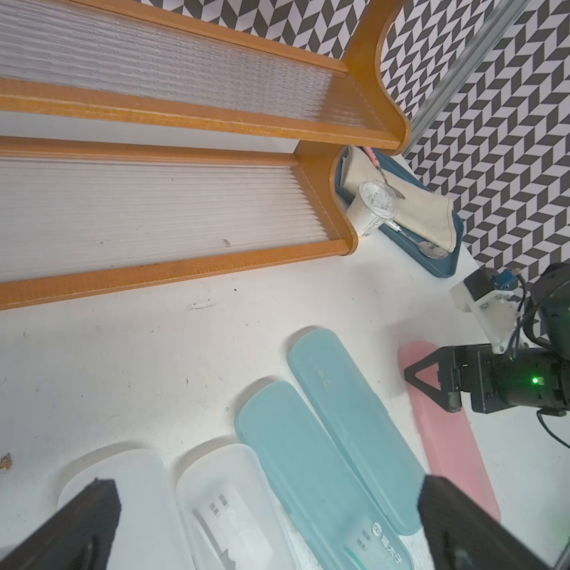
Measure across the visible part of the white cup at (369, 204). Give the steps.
True size ≈ 6.2 cm
Edges: (359, 188), (382, 223)
Size in the image = √((382 - 359)² + (223 - 188)²) = 42 px
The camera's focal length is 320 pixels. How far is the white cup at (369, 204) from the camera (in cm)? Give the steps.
Depth = focal length · true size / size in the image = 320 · 6.2 / 42 = 47.2 cm
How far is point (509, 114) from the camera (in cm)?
63.6
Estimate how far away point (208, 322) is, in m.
0.353
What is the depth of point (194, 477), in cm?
27.8
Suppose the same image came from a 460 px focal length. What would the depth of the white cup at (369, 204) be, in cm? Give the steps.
Depth = focal length · true size / size in the image = 460 · 6.2 / 42 = 67.9 cm
